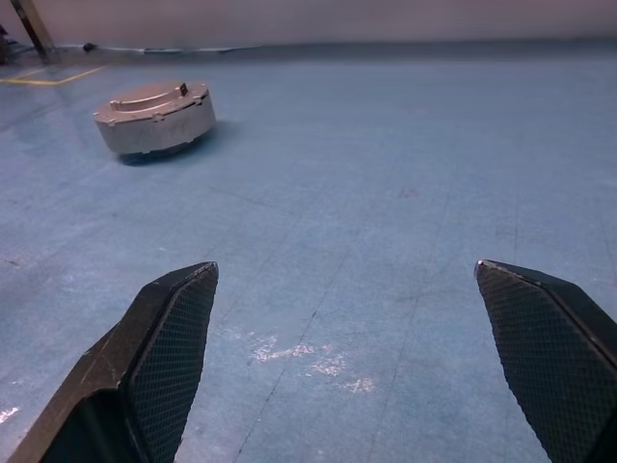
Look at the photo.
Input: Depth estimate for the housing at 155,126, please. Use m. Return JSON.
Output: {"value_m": 0.310}
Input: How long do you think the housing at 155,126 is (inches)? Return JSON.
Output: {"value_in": 3.8}
